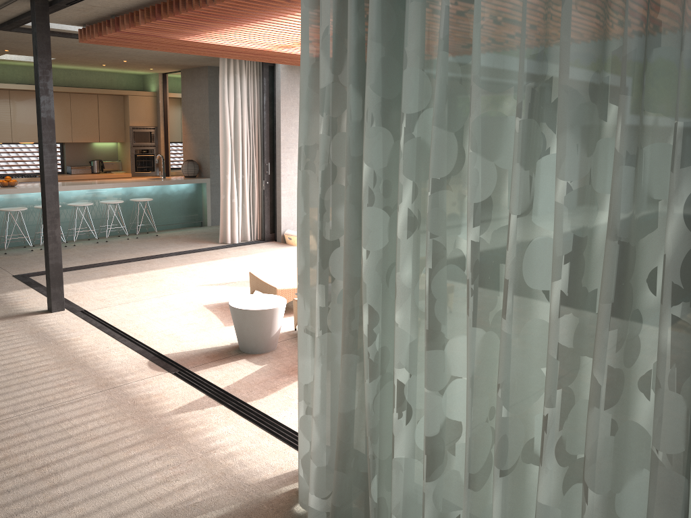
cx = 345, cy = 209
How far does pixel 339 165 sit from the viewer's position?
2.57m

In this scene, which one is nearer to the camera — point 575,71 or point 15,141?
point 575,71

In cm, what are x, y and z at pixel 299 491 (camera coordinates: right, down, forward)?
(-22, 133, 280)

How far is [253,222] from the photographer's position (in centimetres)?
976

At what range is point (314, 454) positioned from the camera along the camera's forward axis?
2.61 metres

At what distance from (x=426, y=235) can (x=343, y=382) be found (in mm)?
749

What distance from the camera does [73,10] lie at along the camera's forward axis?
5.96 metres

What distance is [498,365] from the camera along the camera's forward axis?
81.9 inches

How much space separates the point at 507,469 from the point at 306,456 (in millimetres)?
1106

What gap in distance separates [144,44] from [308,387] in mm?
5496

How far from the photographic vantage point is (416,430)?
2.30 meters

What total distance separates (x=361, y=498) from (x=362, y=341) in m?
0.74

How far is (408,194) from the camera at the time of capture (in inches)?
85.2

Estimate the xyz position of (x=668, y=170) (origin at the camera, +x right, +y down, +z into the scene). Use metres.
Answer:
(0.88, -0.11, 1.63)

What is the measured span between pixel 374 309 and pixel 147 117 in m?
11.1

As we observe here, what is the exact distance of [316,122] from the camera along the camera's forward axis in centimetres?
258

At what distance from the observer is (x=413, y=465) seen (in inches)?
91.2

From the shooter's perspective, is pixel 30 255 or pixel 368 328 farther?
pixel 30 255

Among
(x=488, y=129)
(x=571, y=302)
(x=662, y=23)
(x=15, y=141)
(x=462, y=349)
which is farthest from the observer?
(x=15, y=141)

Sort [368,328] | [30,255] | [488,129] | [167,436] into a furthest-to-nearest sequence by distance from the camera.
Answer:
[30,255]
[167,436]
[368,328]
[488,129]

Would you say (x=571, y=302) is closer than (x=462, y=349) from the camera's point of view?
Yes

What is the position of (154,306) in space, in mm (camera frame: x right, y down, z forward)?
(-1950, 998, 6099)

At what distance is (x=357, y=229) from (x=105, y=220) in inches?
331
